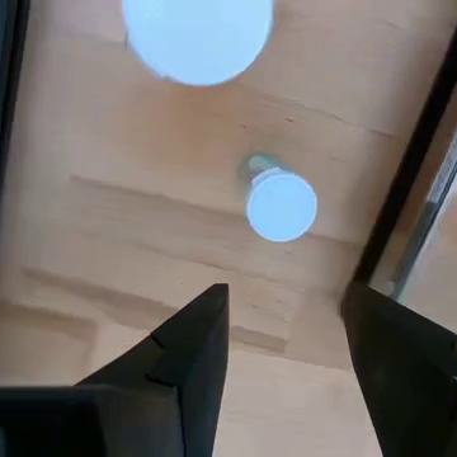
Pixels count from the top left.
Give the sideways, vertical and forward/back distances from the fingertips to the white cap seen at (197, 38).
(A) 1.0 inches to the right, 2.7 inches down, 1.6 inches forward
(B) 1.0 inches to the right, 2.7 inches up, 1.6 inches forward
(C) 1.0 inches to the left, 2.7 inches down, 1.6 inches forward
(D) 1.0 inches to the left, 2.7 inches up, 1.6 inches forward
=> (D) 1.0 inches to the left, 2.7 inches up, 1.6 inches forward
